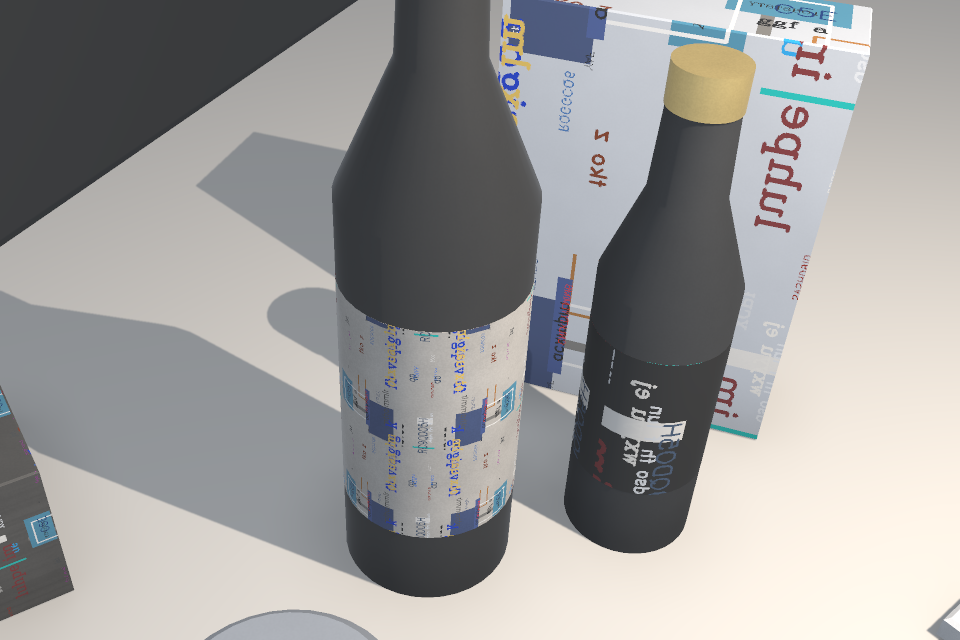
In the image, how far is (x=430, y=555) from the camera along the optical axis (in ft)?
1.462

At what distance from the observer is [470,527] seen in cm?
44.2

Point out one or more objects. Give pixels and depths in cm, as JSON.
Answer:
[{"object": "bottle", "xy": [663, 317], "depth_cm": 40.4}]

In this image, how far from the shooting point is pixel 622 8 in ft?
1.460

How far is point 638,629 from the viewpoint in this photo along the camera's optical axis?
1.494 feet

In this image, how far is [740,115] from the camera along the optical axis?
0.372 m

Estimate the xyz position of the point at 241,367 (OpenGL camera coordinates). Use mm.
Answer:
(-132, -26, -578)

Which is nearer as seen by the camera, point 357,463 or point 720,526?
point 357,463

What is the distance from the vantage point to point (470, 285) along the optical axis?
361mm

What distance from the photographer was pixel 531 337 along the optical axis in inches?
22.01

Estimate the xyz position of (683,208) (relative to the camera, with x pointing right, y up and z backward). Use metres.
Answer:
(0.076, 0.041, -0.390)

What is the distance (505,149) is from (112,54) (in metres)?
0.722

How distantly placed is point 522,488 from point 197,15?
29.00 inches

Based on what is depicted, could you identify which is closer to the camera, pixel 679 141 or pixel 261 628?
pixel 261 628

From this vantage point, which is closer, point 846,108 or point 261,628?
point 261,628

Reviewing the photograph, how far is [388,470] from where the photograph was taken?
419mm

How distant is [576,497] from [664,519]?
0.136ft

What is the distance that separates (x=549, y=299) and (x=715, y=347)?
13.6 cm
